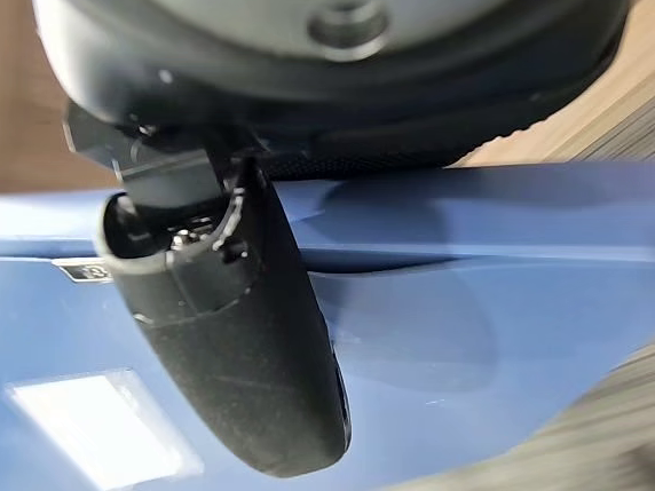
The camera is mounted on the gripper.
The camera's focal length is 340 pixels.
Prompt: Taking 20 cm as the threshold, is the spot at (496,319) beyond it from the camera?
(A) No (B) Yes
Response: A

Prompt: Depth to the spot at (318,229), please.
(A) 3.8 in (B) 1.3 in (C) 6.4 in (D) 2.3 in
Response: A

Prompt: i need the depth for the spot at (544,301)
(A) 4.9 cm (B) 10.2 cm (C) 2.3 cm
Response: B

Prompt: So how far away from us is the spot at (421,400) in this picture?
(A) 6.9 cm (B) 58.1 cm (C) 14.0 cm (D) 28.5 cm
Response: C

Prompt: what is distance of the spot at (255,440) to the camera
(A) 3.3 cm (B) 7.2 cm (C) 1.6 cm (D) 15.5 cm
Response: B

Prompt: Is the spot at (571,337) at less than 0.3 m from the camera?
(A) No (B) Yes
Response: B

